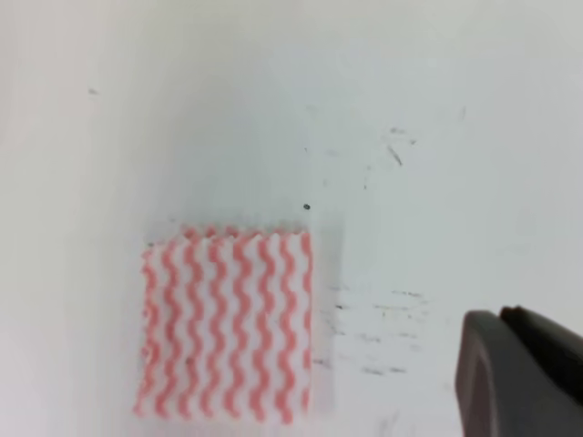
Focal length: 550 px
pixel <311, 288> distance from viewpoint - 321 millimeters.
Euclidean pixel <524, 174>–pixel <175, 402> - 237 millimeters.
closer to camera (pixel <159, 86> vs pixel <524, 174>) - Pixel <524, 174>.
